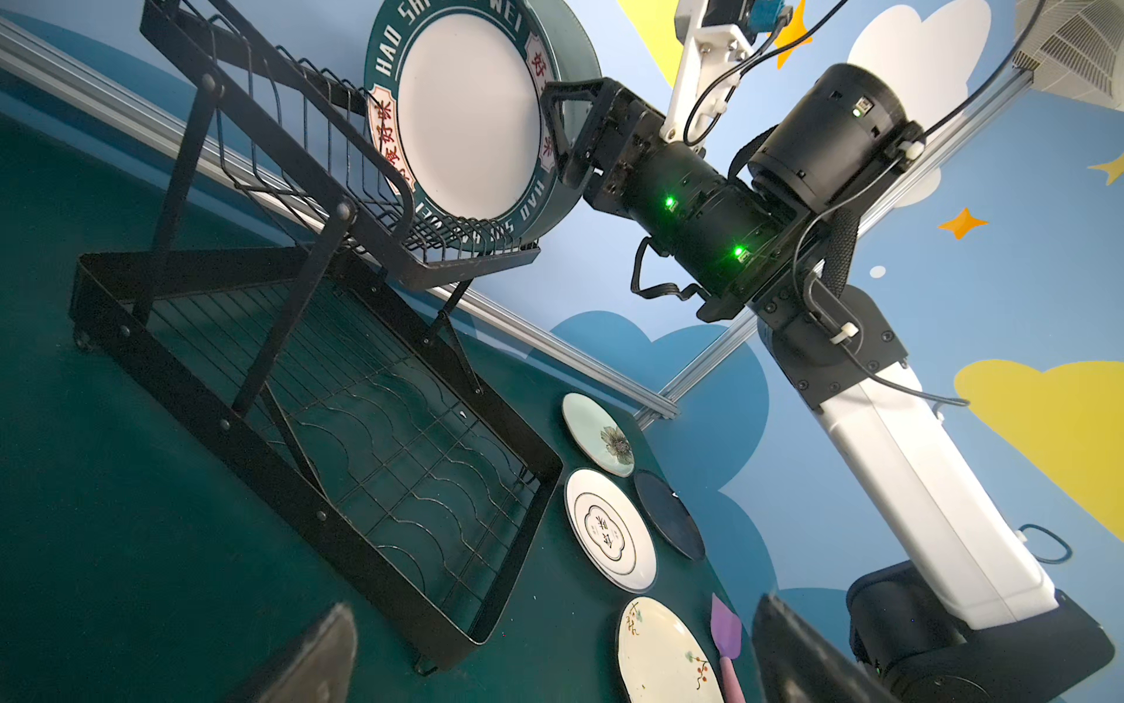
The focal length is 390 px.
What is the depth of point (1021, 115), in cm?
73.8
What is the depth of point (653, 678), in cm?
49.1
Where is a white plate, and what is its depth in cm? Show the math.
Position in the image: (595, 430)
Edge pixels: (564, 396), (630, 472)
Span in the image = √((630 − 564)² + (472 − 396)²) = 101 px
Actual span ≈ 19.5 cm
Distance = focal length × actual span / span in the image = 390 × 19.5 / 101 = 75.3 cm
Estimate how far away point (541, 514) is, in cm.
44.8
